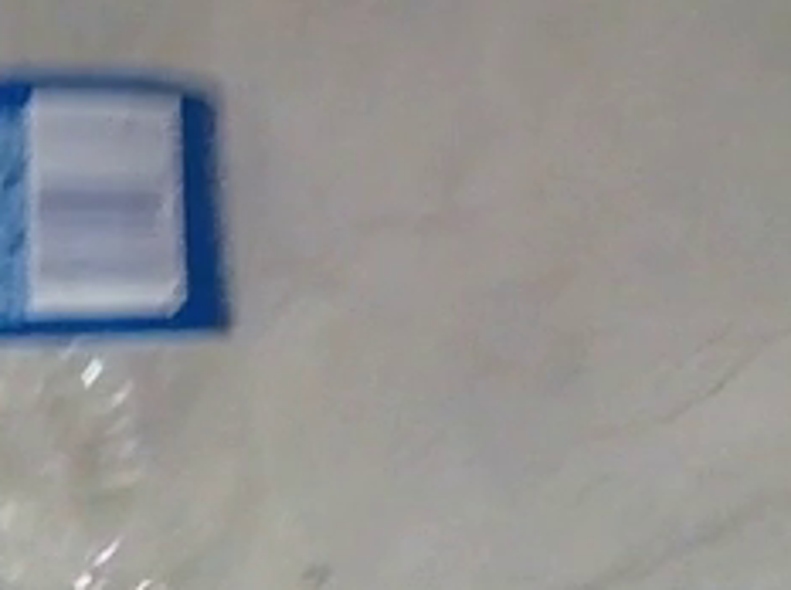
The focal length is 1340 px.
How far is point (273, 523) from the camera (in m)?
0.261
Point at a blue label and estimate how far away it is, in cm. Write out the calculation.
Pixel: (52, 198)
Endpoints: (53, 72), (59, 333)
Size in pixels = sqrt((59 - 53)^2 + (333 - 72)^2) = 261 px
Actual size: about 4.1 cm
Distance = focal length * actual size / size in pixels = 1340 * 4.1 / 261 = 21.0 cm
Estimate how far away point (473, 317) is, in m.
0.275
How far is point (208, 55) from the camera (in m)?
0.267
